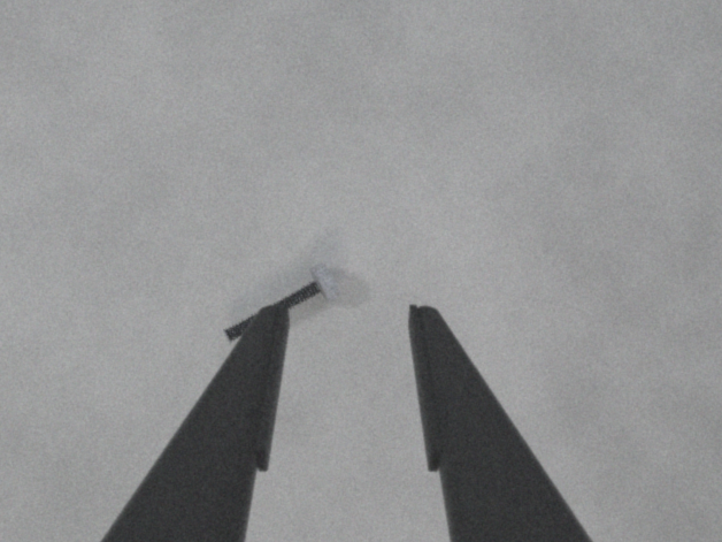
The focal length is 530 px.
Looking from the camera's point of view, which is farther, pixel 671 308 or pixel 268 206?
pixel 671 308

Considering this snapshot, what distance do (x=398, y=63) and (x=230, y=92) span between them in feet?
0.228

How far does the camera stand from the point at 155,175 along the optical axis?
7.76 inches

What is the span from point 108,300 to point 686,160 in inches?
9.78

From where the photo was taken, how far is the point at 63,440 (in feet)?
0.606

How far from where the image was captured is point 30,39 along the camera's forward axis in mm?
193

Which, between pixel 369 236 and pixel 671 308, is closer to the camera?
pixel 369 236

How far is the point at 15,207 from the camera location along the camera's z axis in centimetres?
18.8

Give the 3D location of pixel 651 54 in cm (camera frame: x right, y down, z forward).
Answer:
(13.1, -9.8, 23.9)

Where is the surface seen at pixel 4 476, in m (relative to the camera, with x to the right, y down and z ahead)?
(-0.122, 0.070, 0.181)

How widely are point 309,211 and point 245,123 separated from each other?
0.042 m

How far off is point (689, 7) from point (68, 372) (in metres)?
0.305

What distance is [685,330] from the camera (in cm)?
23.0

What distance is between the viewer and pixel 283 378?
0.654 feet

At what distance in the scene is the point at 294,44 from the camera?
0.210 metres

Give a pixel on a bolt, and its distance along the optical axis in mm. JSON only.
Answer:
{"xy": [302, 294], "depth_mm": 194}

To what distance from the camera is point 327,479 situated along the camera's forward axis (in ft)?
0.653
